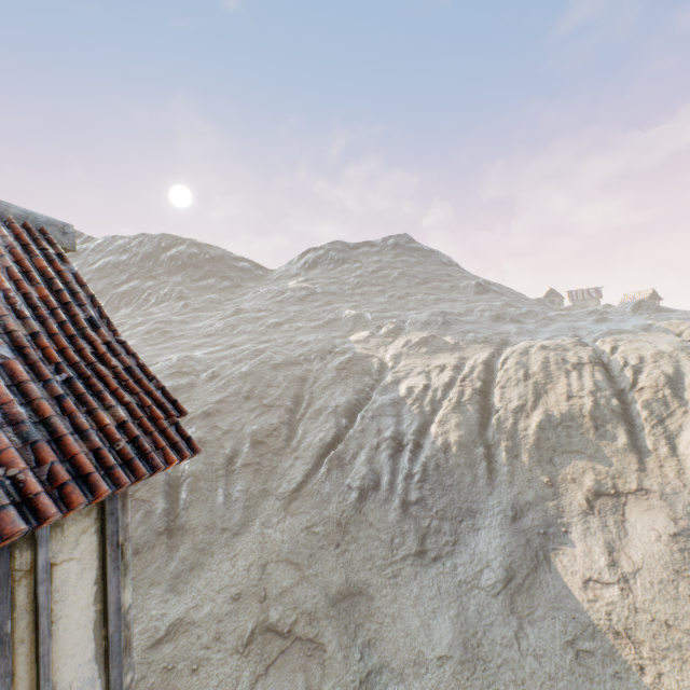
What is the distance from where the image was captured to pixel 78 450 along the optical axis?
9.28 ft

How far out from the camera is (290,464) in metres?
25.3

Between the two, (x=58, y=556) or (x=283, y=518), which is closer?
(x=58, y=556)

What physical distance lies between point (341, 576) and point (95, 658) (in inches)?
669

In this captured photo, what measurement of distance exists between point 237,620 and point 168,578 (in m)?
4.83

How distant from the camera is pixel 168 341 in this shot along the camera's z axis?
183 feet

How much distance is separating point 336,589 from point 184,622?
6999 mm

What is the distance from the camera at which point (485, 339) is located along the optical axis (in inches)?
1724

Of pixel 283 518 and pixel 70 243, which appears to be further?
pixel 283 518

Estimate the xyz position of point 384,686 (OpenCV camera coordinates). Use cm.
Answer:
(150, 1297, 1311)

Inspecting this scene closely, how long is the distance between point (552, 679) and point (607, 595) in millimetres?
4677

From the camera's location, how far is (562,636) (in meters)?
13.7

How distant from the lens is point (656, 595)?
1429 cm

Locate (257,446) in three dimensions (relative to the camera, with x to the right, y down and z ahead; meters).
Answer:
(-6.90, 8.00, 27.08)

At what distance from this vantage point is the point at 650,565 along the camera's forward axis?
15398 millimetres

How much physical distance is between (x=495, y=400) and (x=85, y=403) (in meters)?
30.5

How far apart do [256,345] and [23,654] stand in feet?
156

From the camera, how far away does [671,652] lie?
41.1ft

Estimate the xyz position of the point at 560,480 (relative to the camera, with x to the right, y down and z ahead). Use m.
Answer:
(12.99, 8.17, 20.83)

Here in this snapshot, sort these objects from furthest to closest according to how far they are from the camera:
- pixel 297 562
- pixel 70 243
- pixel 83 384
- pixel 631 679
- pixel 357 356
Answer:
pixel 357 356 > pixel 297 562 > pixel 631 679 > pixel 70 243 > pixel 83 384

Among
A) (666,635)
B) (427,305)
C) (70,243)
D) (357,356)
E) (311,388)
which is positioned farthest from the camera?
(427,305)

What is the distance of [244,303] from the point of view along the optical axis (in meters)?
77.6

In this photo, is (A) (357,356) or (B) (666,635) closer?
(B) (666,635)
